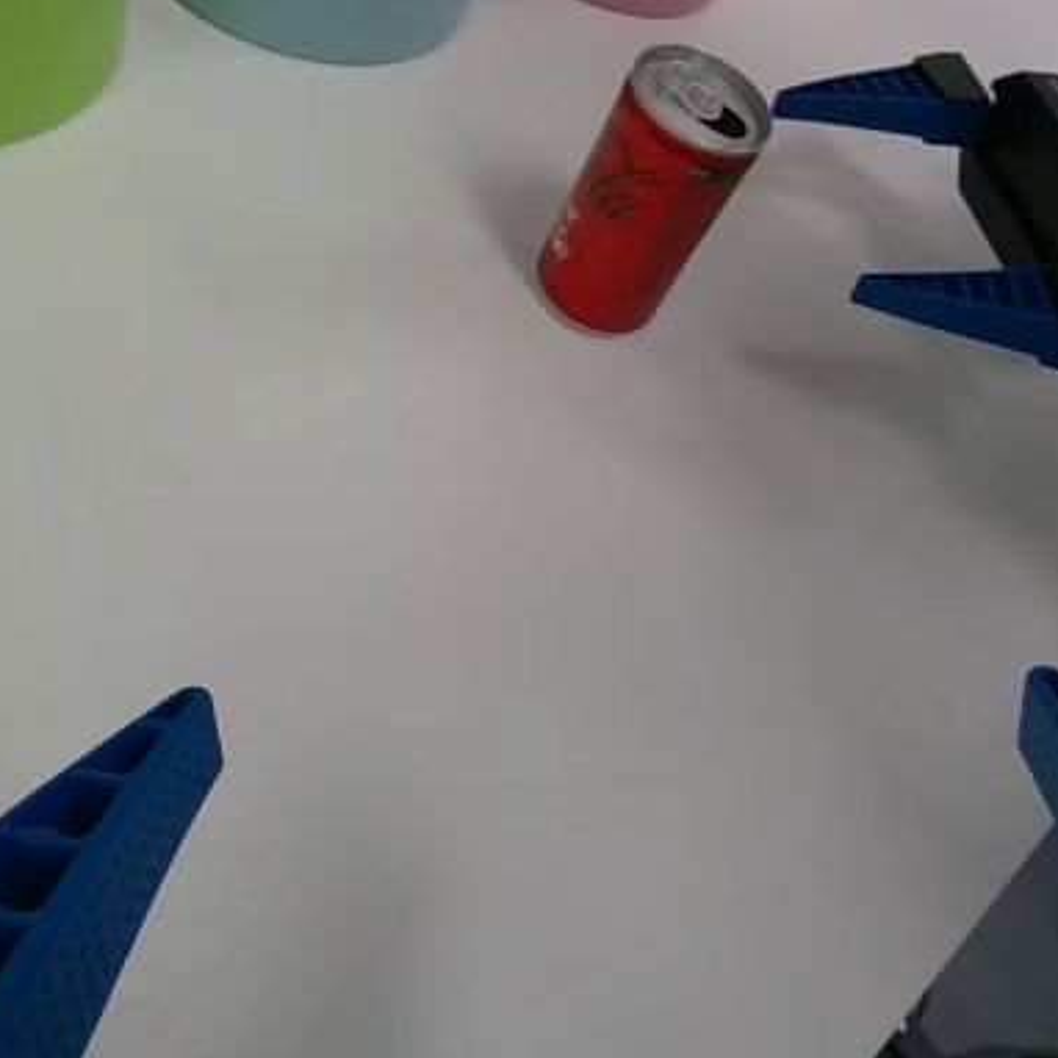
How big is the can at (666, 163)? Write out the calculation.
True size ≈ 10.9 cm
Edges: (575, 323), (722, 65)
Apparent size = √((722 − 575)² + (323 − 65)²) = 297 px
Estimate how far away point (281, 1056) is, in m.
0.252
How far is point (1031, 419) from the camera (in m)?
0.500
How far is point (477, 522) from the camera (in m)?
0.360
